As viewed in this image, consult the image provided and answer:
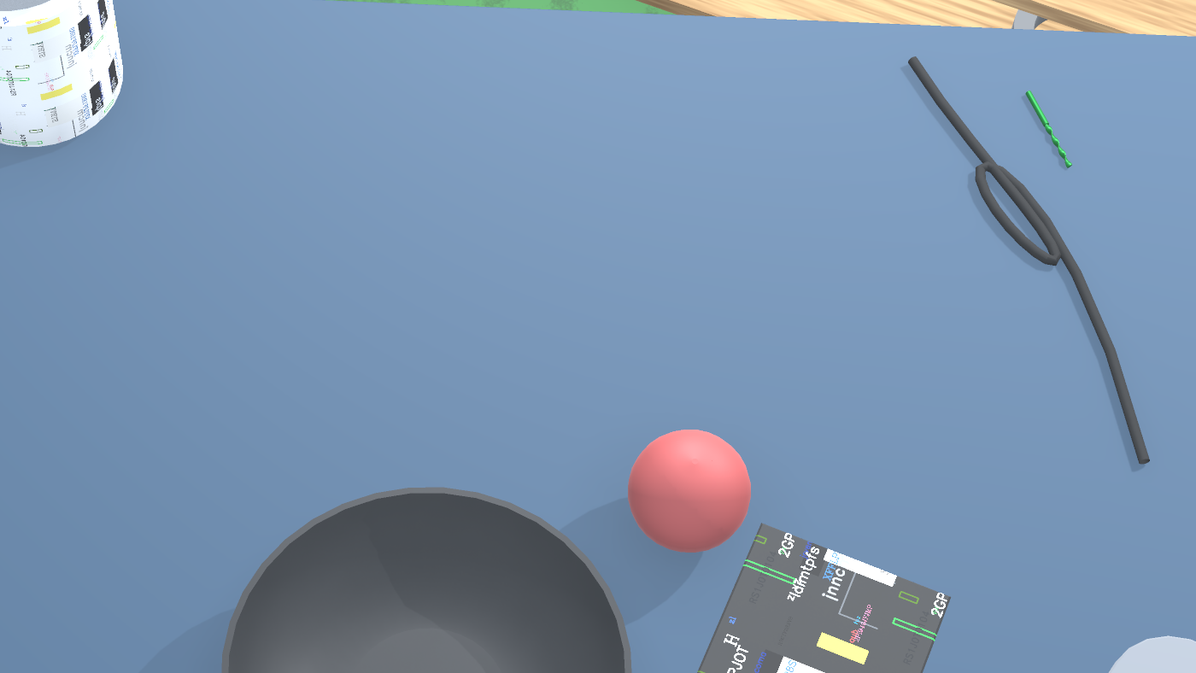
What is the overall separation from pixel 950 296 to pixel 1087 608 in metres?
0.178

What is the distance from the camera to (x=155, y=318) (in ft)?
4.144

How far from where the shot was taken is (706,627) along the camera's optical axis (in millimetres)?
1195

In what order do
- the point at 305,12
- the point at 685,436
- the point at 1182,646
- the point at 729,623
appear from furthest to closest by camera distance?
the point at 305,12
the point at 685,436
the point at 1182,646
the point at 729,623

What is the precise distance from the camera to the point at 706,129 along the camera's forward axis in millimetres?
1343

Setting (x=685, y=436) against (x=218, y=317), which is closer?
(x=685, y=436)

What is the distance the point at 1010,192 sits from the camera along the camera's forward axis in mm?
1328

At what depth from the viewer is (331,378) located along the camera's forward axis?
4.106 feet

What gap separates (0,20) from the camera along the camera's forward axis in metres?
1.221

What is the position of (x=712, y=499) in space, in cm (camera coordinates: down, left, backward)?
(7.3, -5.1, -117.2)

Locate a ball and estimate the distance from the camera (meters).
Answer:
[688,491], 1.171 meters

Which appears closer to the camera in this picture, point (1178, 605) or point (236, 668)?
point (236, 668)

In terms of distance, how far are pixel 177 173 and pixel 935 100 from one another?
392mm

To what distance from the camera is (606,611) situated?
3.788 ft

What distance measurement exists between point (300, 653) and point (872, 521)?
0.276 metres

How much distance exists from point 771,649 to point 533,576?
0.237 metres

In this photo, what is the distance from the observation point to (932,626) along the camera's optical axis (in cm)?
97.2

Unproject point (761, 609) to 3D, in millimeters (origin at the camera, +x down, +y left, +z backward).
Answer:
(102, -61, -971)
